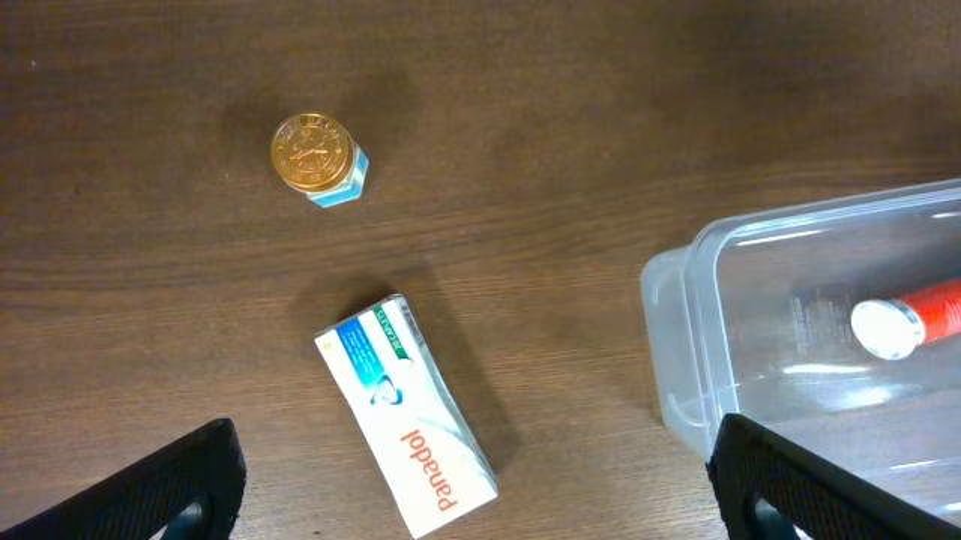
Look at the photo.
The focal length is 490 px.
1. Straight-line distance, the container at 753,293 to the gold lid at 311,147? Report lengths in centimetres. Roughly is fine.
around 27cm
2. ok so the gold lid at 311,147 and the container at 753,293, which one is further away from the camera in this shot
the container
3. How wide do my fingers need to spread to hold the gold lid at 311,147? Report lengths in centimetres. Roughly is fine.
around 4cm
